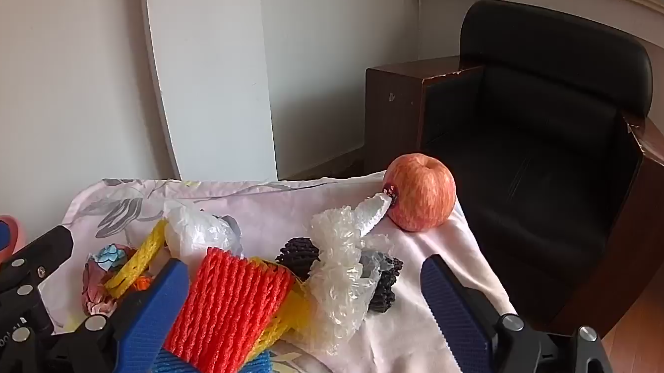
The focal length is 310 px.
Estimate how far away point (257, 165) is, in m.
0.834
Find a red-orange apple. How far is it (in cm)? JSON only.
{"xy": [420, 186], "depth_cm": 28.1}
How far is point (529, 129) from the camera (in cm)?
81.7
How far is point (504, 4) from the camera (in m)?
0.857
